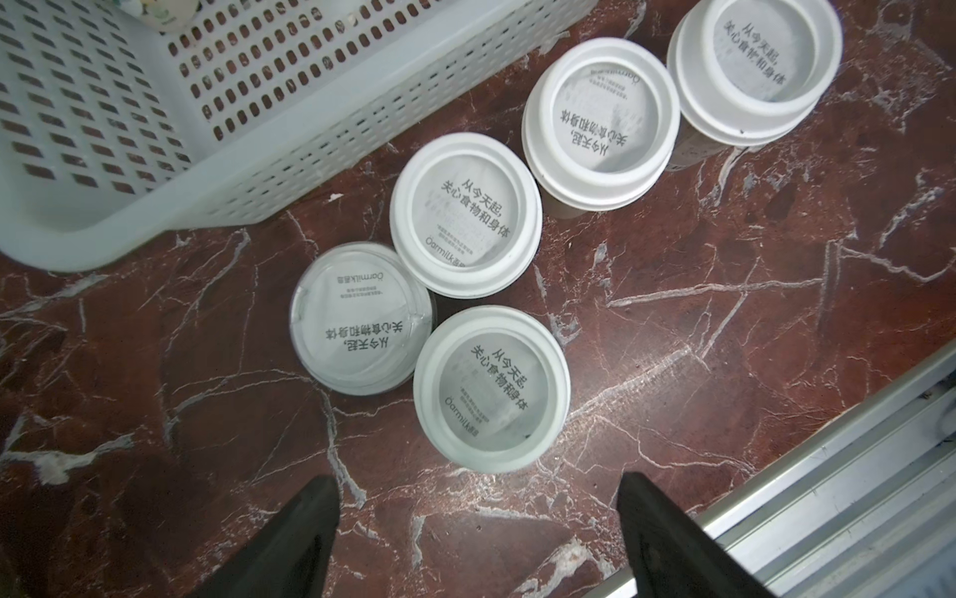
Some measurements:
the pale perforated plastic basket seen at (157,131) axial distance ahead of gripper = 161 millimetres
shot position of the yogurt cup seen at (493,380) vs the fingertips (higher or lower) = higher
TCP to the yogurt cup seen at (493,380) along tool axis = 61 millimetres
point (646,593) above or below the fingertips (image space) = below
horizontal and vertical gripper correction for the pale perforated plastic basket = left 193 millimetres / up 80 millimetres
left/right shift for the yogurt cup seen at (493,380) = right 8 millimetres
